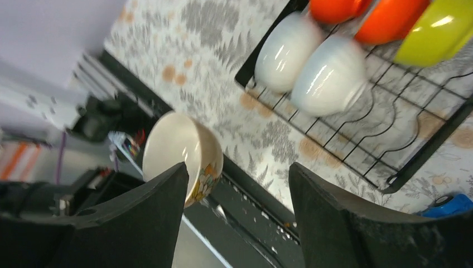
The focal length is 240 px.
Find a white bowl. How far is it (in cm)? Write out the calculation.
Location: (294, 39)
Endpoints: (265, 85), (308, 18)
Apparent span = √((308 - 265)² + (85 - 18)²) = 80 px
True span ≈ 10.7 cm
Depth = focal length · true span / apparent span = 240 · 10.7 / 80 = 32.1 cm
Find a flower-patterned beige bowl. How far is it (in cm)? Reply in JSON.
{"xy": [181, 142], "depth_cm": 31.9}
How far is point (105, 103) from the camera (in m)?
0.450
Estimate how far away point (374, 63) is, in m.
0.383
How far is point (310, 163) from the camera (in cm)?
40.8
